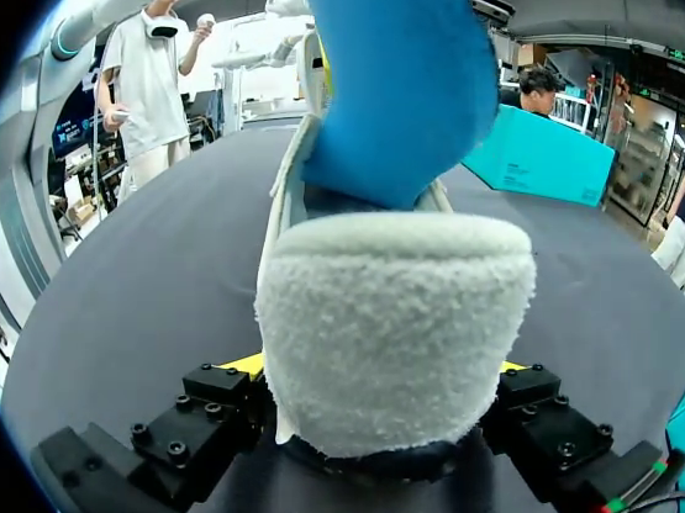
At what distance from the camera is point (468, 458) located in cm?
8.4

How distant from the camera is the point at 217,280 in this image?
189mm

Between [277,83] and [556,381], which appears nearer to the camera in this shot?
[556,381]

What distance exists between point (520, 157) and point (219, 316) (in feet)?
1.424

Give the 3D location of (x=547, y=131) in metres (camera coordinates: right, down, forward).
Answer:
(0.312, -0.201, 0.275)

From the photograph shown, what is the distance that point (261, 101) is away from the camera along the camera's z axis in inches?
137.93

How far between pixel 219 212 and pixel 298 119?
3.284 feet

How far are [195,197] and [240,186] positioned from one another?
69 millimetres

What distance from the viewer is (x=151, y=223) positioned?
273mm

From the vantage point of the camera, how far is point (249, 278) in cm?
19.2

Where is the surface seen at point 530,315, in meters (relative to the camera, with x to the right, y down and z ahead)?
(0.138, 0.044, 0.152)

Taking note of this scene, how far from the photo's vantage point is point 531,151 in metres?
0.301

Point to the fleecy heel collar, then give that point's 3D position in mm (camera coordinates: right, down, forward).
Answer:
(391, 324), at (9, 12, 45)

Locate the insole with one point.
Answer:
(386, 78)

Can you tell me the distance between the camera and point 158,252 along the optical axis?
0.729 feet

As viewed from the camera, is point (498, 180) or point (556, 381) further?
point (498, 180)

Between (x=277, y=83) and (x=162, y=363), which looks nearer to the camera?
(x=162, y=363)

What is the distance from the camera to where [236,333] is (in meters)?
0.150

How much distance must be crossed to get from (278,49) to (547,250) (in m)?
1.720
